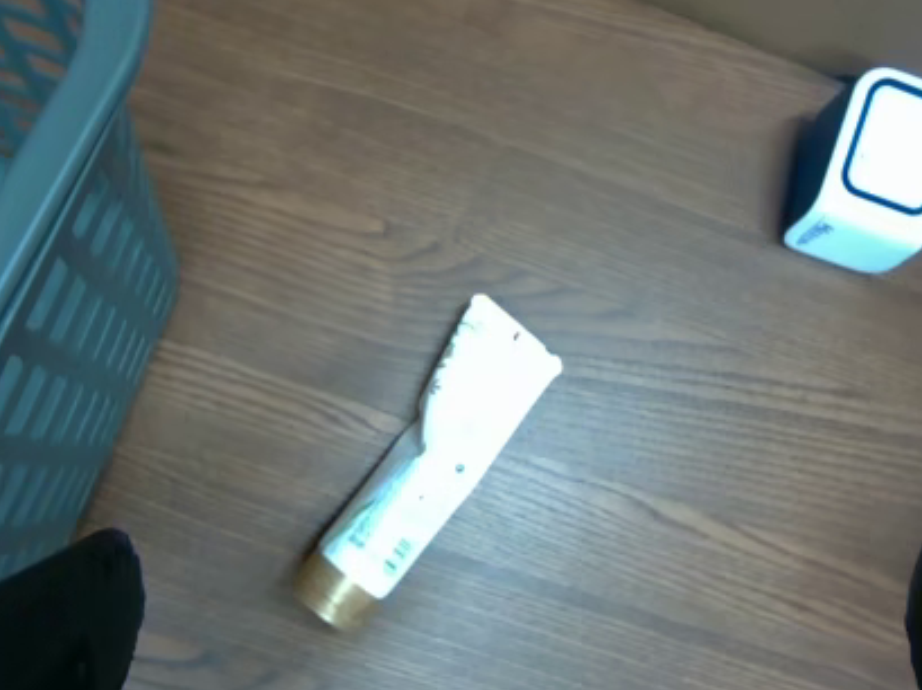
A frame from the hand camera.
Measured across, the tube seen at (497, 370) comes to 56 millimetres.
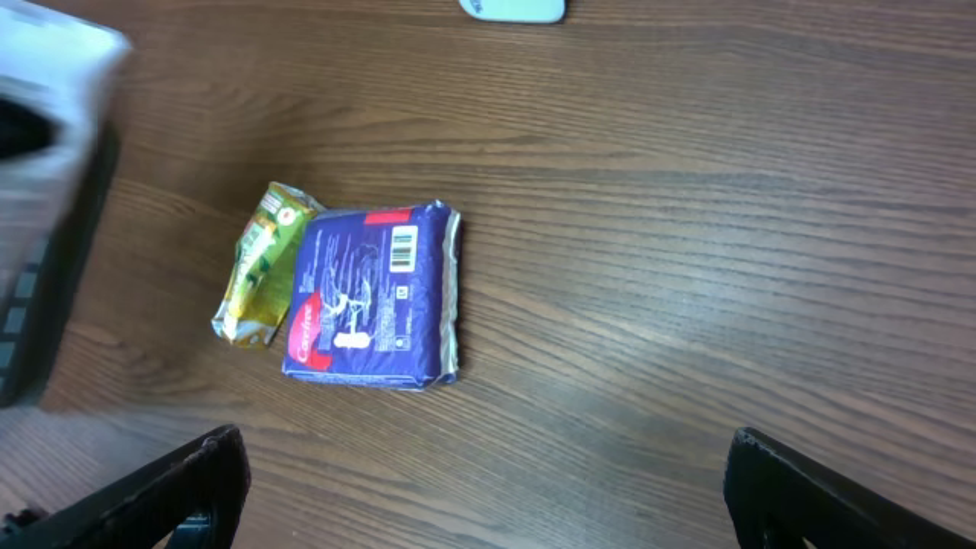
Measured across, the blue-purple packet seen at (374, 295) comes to 121 millimetres.
